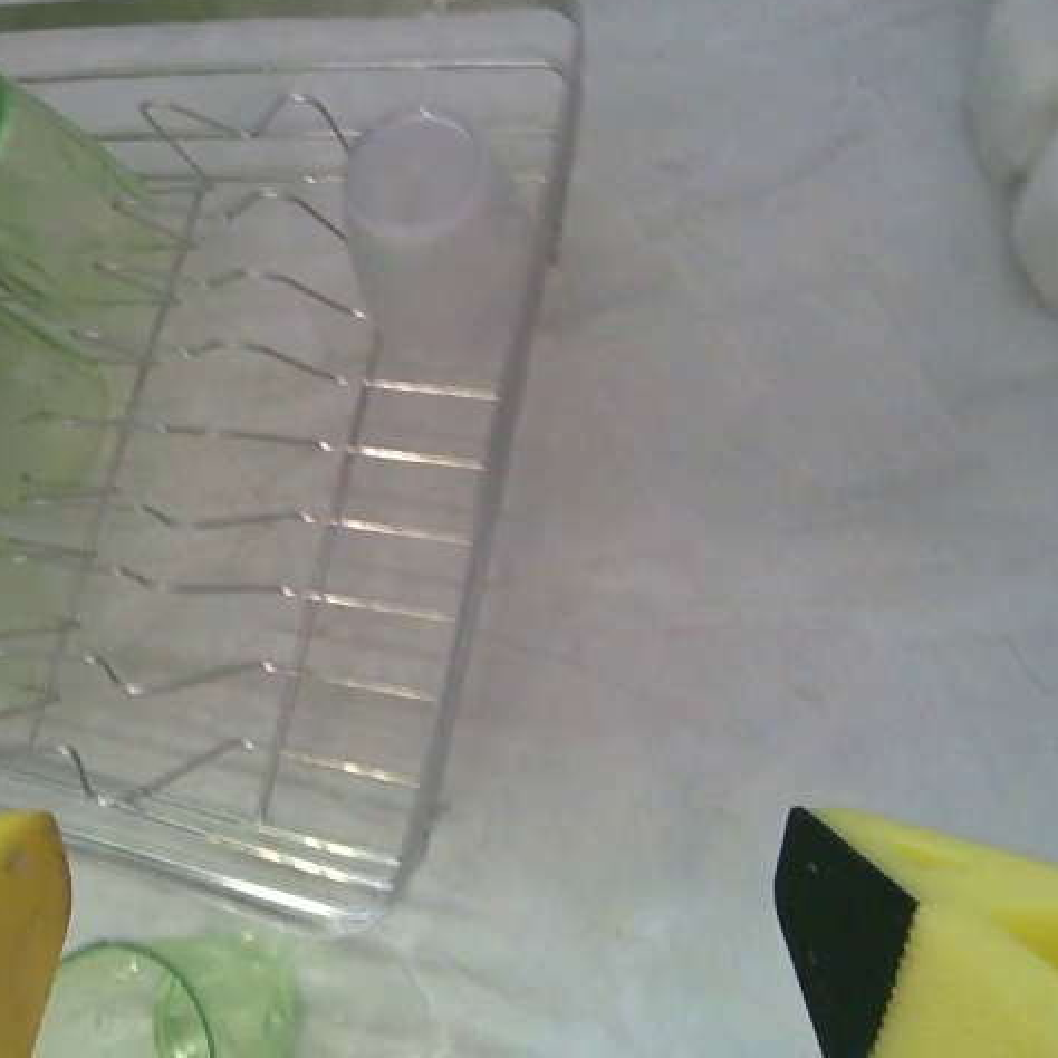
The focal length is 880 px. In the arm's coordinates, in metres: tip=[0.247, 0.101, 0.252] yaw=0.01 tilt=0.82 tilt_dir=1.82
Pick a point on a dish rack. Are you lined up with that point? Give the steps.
Dish rack: at (476, 556)
Spot straight below the gripper: (587, 837)
Gap right in the image ≈ -0.036 m
Gap up in the image ≈ 0.107 m
Image right, in the arm's axes = (cos(yaw), sin(yaw)) = (cos(0.01), sin(0.01)) = (1.000, 0.010)
Image up, in the arm's axes = (-sin(yaw), cos(yaw)) = (-0.010, 1.000)
Move = gap right · image right + gap up · image up = -0.036 · (1.000, 0.010) + 0.107 · (-0.010, 1.000) = (-0.037, 0.107) m
Target = tip + move = (0.247, 0.101) + (-0.037, 0.107) = (0.210, 0.208) m
Distance to move = √((-0.037)² + 0.107²) = 0.113 m
Lined up (within 0.02 m)? 0.113 ≥ 0.02, so no
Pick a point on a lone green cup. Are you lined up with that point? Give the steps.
Lone green cup: at (186, 1003)
Spot straight below the gripper: (587, 837)
Gap right in the image ≈ -0.116 m
Gap up in the image ≈ -0.046 m
Image right, in the arm's axes = (cos(yaw), sin(yaw)) = (cos(0.01), sin(0.01)) = (1.000, 0.010)
Image up, in the arm's axes = (-sin(yaw), cos(yaw)) = (-0.010, 1.000)
Move = gap right · image right + gap up · image up = -0.116 · (1.000, 0.010) + (-0.046) · (-0.010, 1.000) = (-0.116, -0.047) m
Target = tip + move = (0.247, 0.101) + (-0.116, -0.047) = (0.131, 0.054) m
Distance to move = √((-0.116)² + (-0.047)²) = 0.125 m
Lined up (within 0.02 m)? 0.125 ≥ 0.02, so no
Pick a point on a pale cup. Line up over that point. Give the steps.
Pale cup: at (431, 210)
Spot straight below the gripper: (587, 837)
Gap right in the image ≈ -0.028 m
Gap up in the image ≈ 0.194 m
Image right, in the arm's axes = (cos(yaw), sin(yaw)) = (cos(0.01), sin(0.01)) = (1.000, 0.010)
Image up, in the arm's axes = (-sin(yaw), cos(yaw)) = (-0.010, 1.000)
Move = gap right · image right + gap up · image up = -0.028 · (1.000, 0.010) + 0.194 · (-0.010, 1.000) = (-0.030, 0.194) m
Target = tip + move = (0.247, 0.101) + (-0.030, 0.194) = (0.217, 0.295) m
Distance to move = √((-0.030)² + 0.194²) = 0.196 m
Already lined up (within 0.02 m)? 0.196 ≥ 0.02, so no
